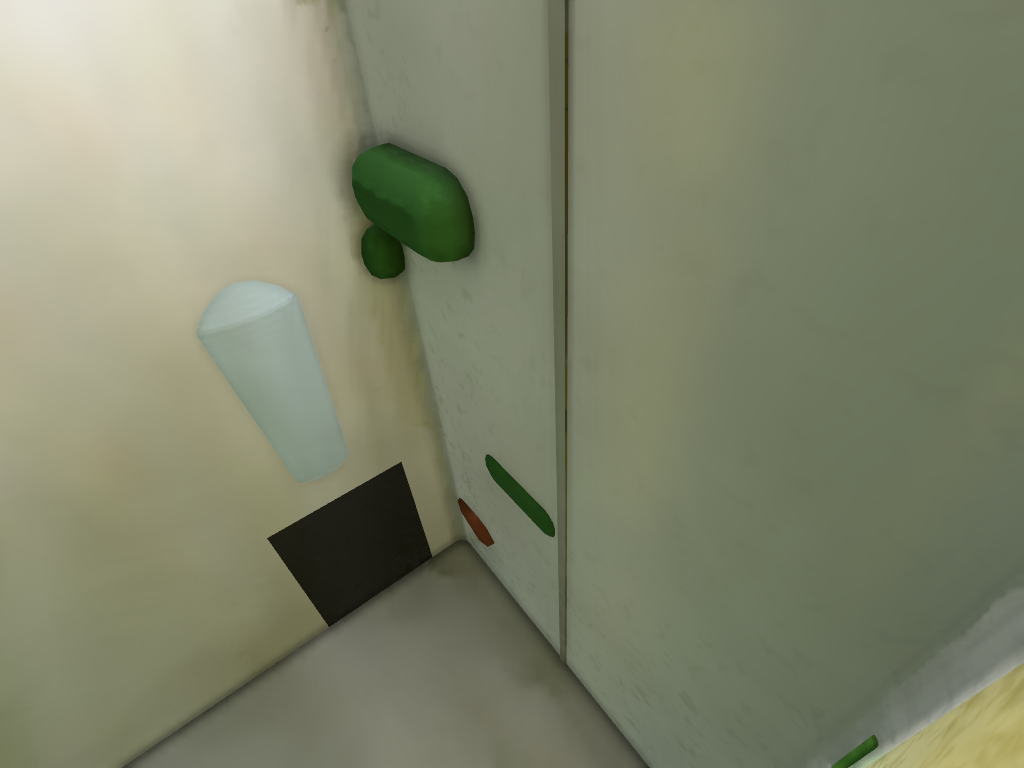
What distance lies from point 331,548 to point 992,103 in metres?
1.286

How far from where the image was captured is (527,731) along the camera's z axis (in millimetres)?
1157

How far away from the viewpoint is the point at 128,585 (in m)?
0.938

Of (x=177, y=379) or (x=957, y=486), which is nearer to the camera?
(x=957, y=486)

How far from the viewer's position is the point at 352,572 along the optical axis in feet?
4.299

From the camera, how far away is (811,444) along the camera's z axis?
396 millimetres

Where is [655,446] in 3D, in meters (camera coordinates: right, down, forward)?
(0.156, 0.068, 0.560)

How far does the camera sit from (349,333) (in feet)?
3.132

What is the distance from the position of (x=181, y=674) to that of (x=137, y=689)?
79 mm

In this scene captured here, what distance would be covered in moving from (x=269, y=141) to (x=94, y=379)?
16.64 inches

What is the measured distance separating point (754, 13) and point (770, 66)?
0.030 metres

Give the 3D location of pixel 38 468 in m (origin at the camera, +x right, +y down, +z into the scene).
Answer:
(-0.692, 0.123, 0.751)

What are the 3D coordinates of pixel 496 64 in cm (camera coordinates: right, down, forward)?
(-1.5, -30.5, 49.1)

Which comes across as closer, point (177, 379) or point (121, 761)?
point (177, 379)

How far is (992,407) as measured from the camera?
0.287 meters

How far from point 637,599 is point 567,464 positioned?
0.231 m

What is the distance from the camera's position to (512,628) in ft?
4.362

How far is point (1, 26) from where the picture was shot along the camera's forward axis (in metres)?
0.526

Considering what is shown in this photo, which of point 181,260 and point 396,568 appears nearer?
point 181,260

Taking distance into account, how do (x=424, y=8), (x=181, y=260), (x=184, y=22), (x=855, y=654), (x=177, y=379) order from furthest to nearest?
(x=177, y=379) > (x=181, y=260) > (x=184, y=22) > (x=424, y=8) > (x=855, y=654)

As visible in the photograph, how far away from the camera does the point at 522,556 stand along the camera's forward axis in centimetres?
115.1

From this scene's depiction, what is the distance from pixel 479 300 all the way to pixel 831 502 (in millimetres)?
503

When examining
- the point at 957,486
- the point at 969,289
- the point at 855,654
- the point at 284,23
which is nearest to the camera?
the point at 969,289
